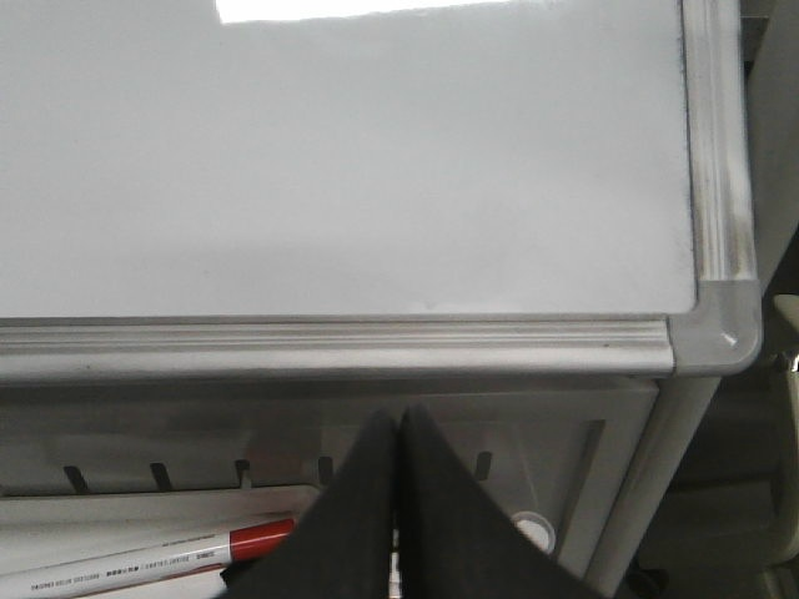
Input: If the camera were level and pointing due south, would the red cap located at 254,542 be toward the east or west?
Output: east
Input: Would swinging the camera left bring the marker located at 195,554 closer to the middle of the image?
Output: yes
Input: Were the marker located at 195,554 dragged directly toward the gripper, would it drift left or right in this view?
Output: right
